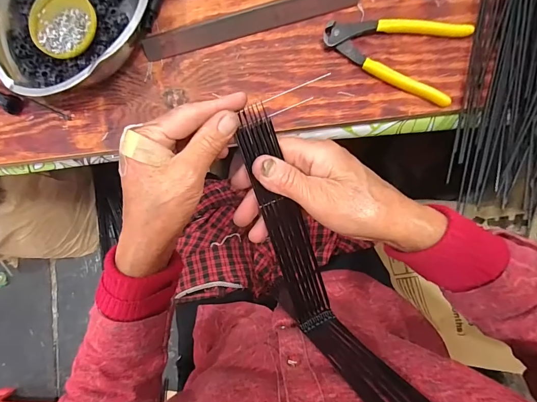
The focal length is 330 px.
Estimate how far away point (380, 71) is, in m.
0.381
